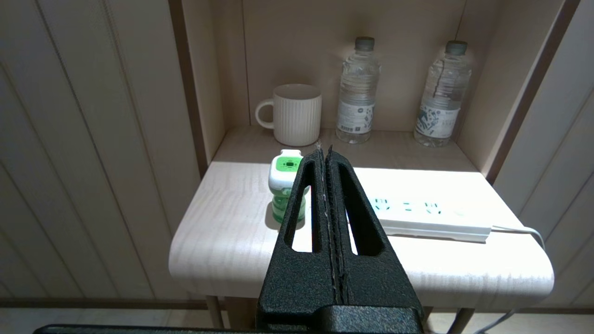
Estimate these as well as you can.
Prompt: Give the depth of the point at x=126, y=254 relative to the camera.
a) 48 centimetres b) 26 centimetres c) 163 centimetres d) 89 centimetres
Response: d

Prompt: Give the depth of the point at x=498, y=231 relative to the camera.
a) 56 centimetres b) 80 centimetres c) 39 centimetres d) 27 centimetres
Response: c

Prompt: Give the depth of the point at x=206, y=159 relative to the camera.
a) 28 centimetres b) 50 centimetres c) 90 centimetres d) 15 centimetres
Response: b

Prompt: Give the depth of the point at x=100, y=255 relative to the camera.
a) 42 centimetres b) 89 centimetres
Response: b

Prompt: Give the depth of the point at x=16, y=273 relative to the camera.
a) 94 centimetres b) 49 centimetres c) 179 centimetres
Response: a

